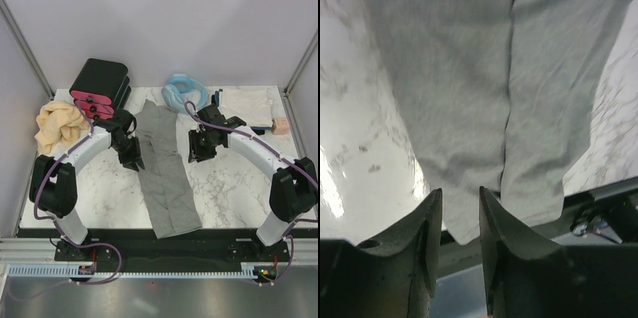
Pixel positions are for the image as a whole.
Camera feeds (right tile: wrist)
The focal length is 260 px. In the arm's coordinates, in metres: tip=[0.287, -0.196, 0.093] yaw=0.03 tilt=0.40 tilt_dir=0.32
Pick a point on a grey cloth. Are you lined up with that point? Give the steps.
Grey cloth: pixel (465, 99)
Going straight down, the gripper lands at: (421, 117)
Gap right in the image ≈ 0.037 m
Gap up in the image ≈ 0.008 m
Image right, in the arm's axes = (cos(yaw), sin(yaw)) = (cos(0.03), sin(0.03)) = (1.000, 0.030)
Image up, in the arm's axes = (-sin(yaw), cos(yaw)) = (-0.030, 1.000)
Move = gap right × image right + gap up × image up = 0.037 × (1.000, 0.030) + 0.008 × (-0.030, 1.000) = (0.037, 0.009) m
New position = tip + move = (0.287, -0.196) + (0.037, 0.009) = (0.324, -0.187) m
Distance to move = √(0.037² + 0.009²) = 0.038 m
Lined up (within 0.02 m)? 0.038 ≥ 0.02, so no
